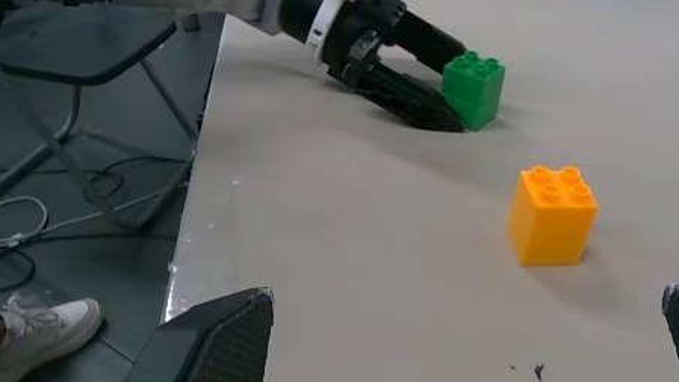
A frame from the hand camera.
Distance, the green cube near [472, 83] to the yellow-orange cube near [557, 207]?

13.7 cm

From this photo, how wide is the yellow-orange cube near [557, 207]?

4.1 cm

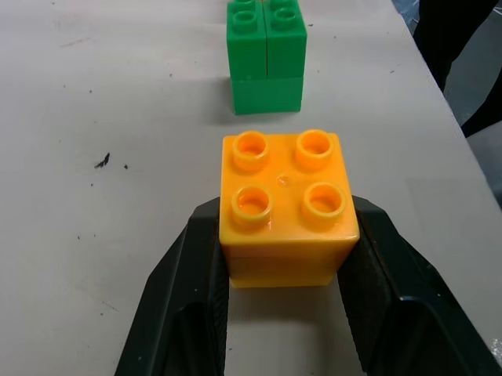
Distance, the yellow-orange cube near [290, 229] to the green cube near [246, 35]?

8.2 cm

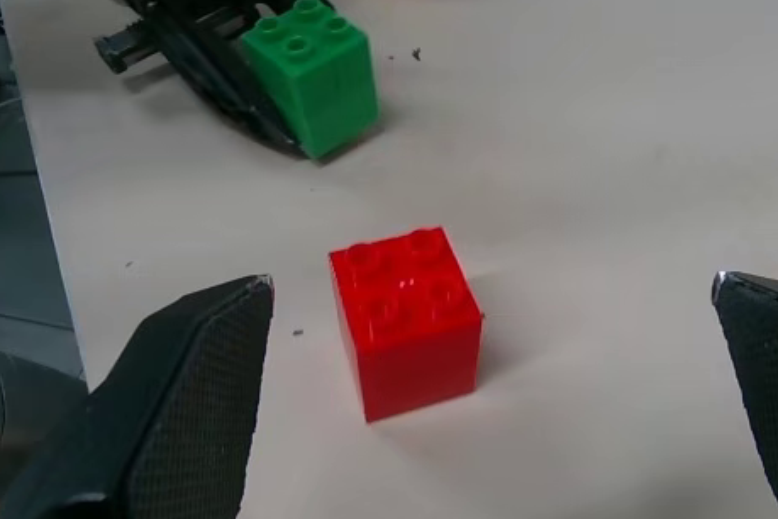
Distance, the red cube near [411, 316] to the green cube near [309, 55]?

9.5 cm

